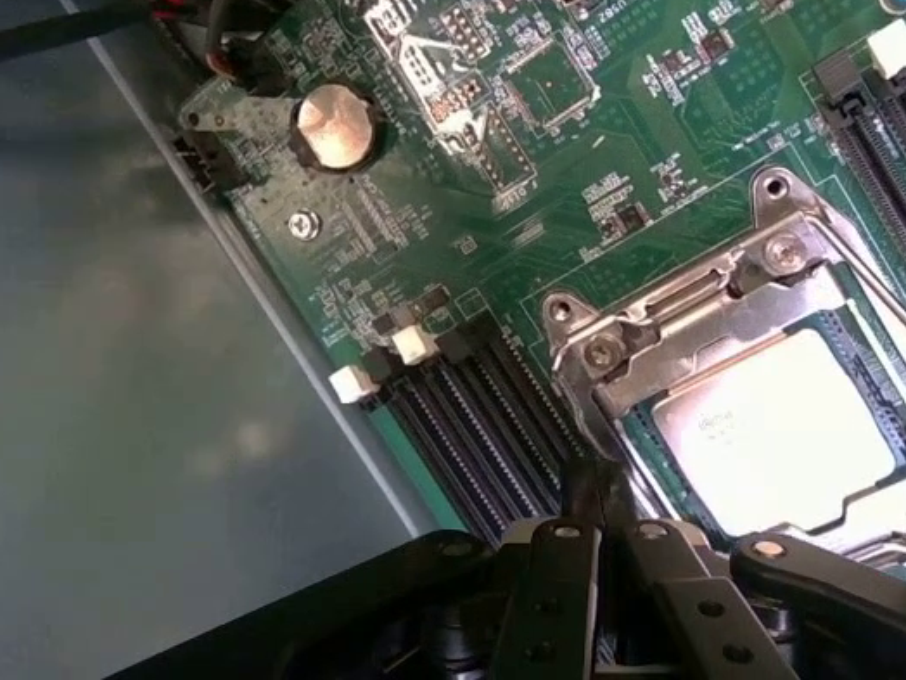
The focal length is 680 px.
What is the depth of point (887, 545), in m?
0.154
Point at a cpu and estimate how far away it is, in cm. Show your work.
Pixel: (777, 429)
Edges: (698, 493), (857, 388)
Apparent span = √((857 − 698)² + (493 − 388)²) = 191 px
Real span ≈ 4.3 cm
Distance from the camera = focal length × real span ÷ apparent span = 680 × 4.3 ÷ 191 = 15.3 cm
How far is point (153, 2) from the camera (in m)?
0.150
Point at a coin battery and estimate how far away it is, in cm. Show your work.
Pixel: (338, 128)
Edges: (316, 89), (360, 162)
Apparent span = √((360 − 316)² + (162 − 89)²) = 85 px
Real span ≈ 2.0 cm
Distance from the camera = focal length × real span ÷ apparent span = 680 × 2.0 ÷ 85 = 16.0 cm
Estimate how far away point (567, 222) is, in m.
0.161
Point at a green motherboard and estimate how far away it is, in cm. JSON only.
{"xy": [682, 57], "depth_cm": 14.7}
